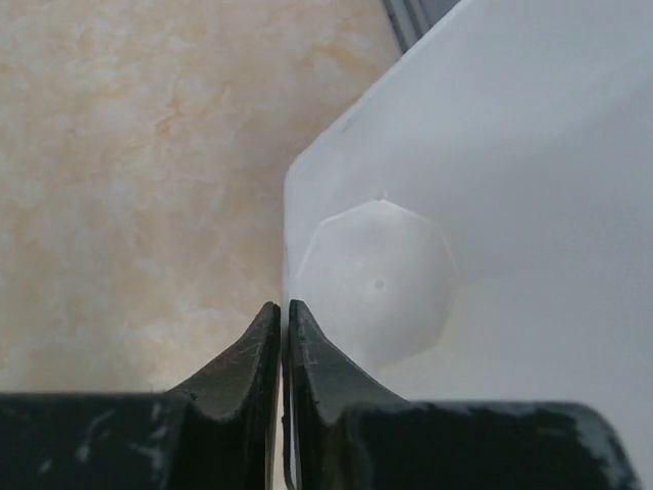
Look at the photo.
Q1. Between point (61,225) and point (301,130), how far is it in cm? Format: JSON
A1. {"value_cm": 23.2}

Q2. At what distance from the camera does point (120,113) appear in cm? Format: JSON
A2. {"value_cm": 38.5}

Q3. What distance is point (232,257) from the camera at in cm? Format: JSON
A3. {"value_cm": 39.7}

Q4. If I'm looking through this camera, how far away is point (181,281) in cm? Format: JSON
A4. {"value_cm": 38.7}

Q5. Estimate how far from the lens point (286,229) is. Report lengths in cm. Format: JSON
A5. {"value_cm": 39.9}

